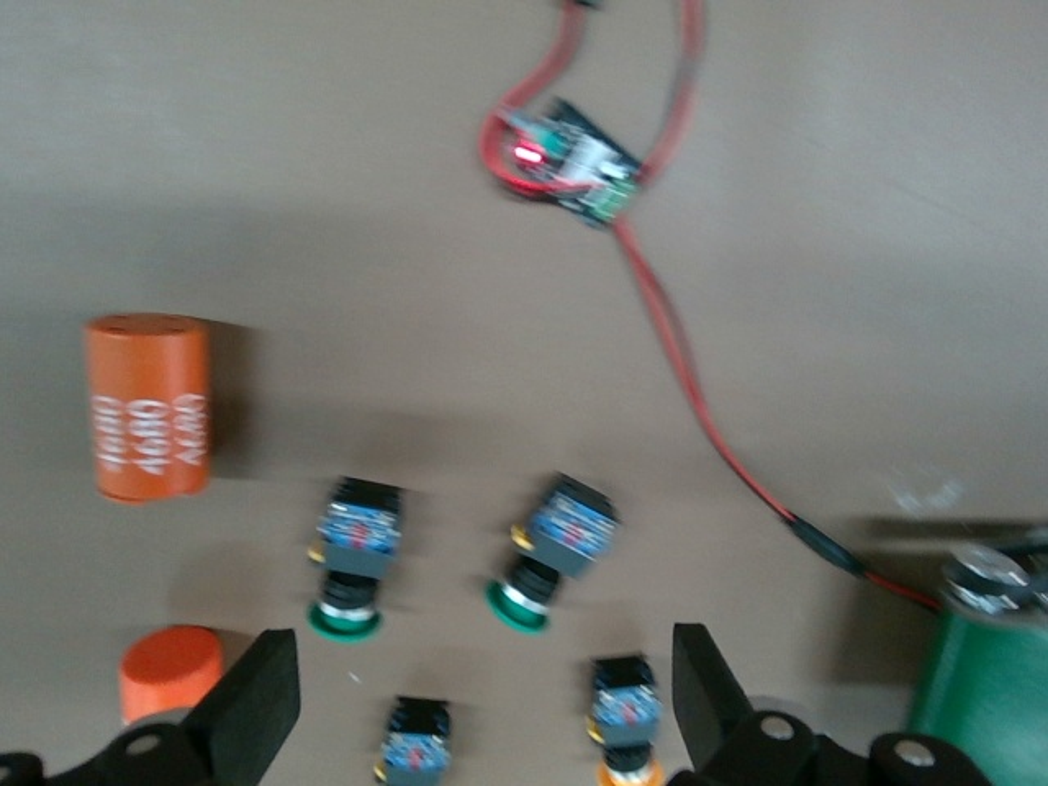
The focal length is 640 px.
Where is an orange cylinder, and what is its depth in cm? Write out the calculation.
Pixel: (148, 359)
Endpoints: (145, 315), (153, 500)
Size in pixels = √((153 − 145)² + (500 − 315)²) = 185 px
Physical size ≈ 8.5 cm
Distance = focal length × physical size / size in pixels = 640 × 8.5 / 185 = 29.4 cm
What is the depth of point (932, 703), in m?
0.316
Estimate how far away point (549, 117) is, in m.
0.276
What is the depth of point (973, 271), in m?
0.312
